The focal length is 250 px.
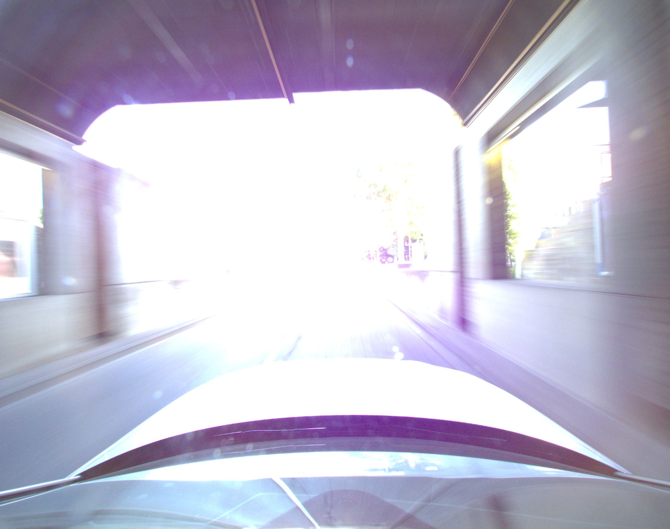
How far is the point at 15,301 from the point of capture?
3842 mm

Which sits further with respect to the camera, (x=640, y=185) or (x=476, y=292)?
(x=476, y=292)

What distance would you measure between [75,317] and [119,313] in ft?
2.93

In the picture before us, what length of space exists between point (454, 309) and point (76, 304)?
729 cm

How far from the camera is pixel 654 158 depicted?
1921 millimetres

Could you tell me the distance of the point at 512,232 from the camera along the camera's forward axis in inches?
172

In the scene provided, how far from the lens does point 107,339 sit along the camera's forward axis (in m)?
5.40

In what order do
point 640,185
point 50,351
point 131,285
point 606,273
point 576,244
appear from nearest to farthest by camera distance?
point 640,185 < point 606,273 < point 576,244 < point 50,351 < point 131,285

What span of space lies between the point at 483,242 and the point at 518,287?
1.16m

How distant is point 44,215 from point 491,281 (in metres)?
7.59

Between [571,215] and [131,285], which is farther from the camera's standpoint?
[131,285]

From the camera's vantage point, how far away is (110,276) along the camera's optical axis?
5408mm

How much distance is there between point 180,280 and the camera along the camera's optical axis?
7466mm

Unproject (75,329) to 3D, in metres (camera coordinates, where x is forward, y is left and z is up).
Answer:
(4.55, 4.80, -1.19)

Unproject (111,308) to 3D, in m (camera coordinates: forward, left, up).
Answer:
(5.40, 4.93, -0.97)

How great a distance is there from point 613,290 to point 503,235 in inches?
88.1

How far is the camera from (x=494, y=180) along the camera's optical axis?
4225 mm

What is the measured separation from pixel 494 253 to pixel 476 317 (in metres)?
1.15

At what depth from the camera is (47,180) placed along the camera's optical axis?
434 cm

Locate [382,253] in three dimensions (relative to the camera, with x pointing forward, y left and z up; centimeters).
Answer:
(5263, -904, 206)

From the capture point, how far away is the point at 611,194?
2146 millimetres

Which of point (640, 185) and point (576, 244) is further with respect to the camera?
point (576, 244)

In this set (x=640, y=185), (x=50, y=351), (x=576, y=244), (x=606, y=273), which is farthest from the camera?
(x=50, y=351)
